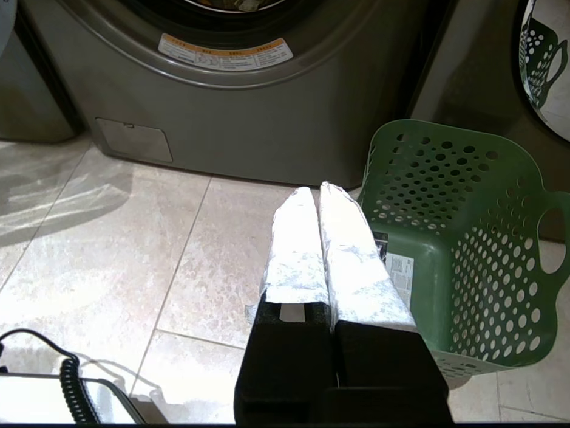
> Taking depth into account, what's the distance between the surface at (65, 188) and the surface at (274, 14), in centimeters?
64.6 cm
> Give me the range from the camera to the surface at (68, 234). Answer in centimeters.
88.1 cm
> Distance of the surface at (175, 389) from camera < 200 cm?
Yes
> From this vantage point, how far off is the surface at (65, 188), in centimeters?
94.8 cm
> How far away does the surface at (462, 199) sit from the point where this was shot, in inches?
30.8 in
